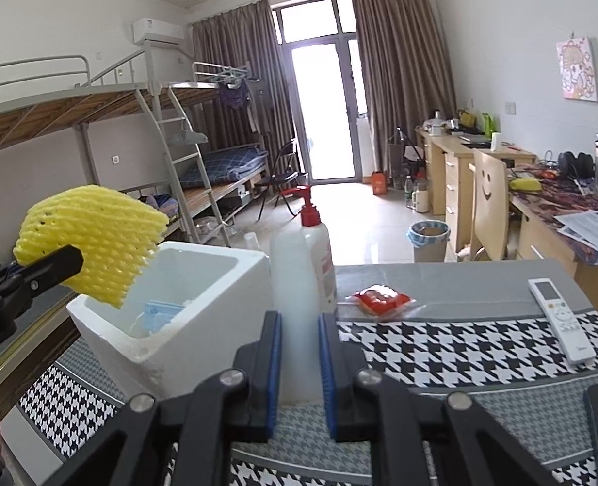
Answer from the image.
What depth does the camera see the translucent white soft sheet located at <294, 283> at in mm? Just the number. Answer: 141
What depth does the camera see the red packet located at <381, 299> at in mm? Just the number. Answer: 420
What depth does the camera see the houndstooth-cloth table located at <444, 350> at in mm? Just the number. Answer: 335
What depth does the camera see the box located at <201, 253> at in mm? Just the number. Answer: 334
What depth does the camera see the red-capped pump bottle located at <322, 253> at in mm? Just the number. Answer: 395
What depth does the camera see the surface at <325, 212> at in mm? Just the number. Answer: 3069
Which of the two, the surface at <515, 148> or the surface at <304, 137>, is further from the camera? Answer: surface at <304, 137>
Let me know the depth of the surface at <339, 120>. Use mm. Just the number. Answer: 3726
